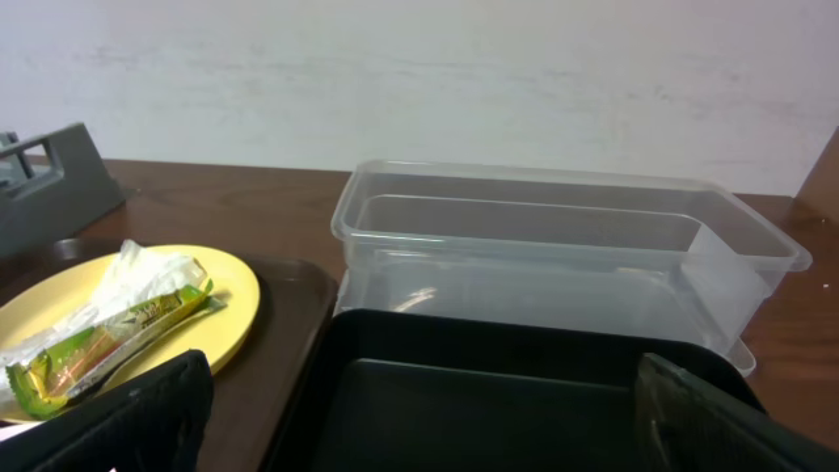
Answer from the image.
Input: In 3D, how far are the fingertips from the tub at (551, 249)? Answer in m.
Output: 0.216
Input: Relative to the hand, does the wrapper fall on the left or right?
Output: left
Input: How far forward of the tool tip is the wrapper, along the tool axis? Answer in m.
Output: 0.158
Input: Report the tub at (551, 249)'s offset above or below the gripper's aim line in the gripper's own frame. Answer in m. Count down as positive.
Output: 0.058
